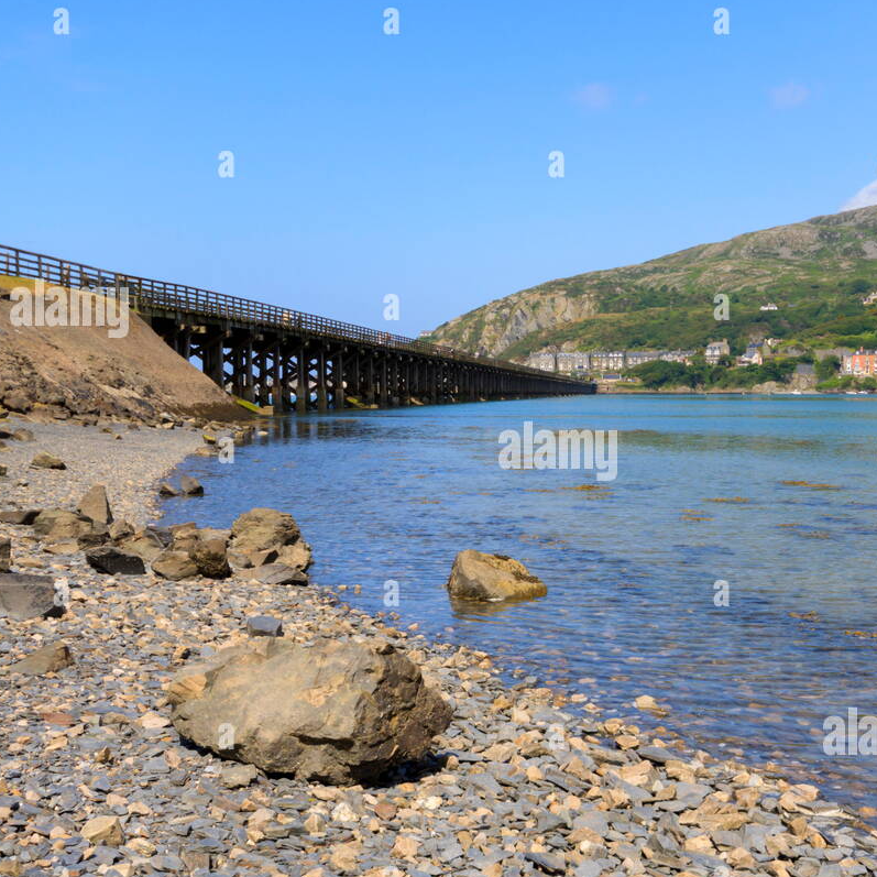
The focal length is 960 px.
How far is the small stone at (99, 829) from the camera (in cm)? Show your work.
Endpoints: (81, 830), (123, 830)
Real size ~ 28.4 cm
Size in the image = 123 - 81 = 42 px
Distance from the camera = focal length * real size / size in the image = 960 * 28.4 / 42 = 649.1 cm
